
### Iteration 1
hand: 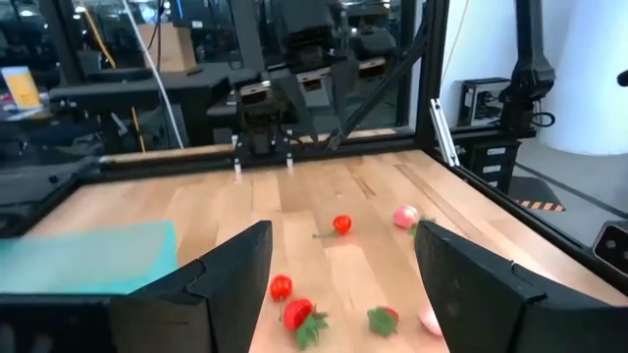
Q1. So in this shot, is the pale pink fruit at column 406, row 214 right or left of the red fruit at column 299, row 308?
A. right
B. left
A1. A

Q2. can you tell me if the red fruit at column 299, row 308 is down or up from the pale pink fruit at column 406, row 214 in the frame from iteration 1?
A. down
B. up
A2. A

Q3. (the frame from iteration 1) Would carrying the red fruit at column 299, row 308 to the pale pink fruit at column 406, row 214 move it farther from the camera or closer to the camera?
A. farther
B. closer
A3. A


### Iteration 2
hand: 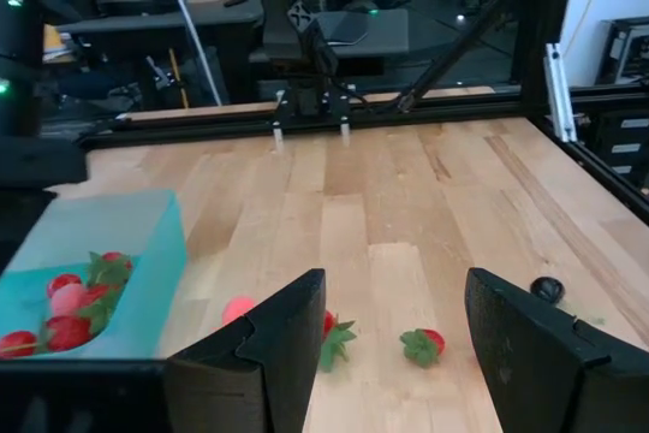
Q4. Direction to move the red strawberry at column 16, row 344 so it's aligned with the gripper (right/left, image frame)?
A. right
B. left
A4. A

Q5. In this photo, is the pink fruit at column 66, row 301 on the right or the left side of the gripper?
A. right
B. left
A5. B

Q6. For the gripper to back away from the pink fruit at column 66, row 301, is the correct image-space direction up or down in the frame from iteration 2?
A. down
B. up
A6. B

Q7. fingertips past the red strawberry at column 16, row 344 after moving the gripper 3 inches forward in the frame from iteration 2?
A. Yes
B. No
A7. B

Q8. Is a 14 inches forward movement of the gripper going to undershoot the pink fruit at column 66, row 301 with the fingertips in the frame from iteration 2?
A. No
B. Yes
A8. A

